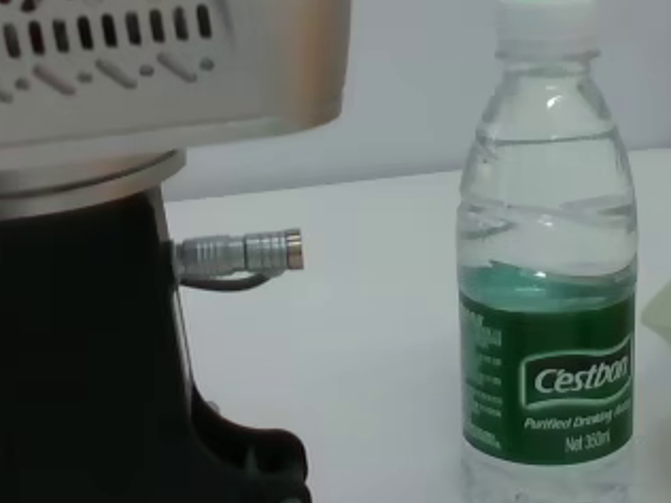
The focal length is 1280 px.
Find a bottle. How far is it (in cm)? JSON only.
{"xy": [548, 198], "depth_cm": 39.8}
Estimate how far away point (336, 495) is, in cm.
46.0
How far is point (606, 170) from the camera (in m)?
0.404
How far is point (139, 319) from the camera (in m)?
0.251
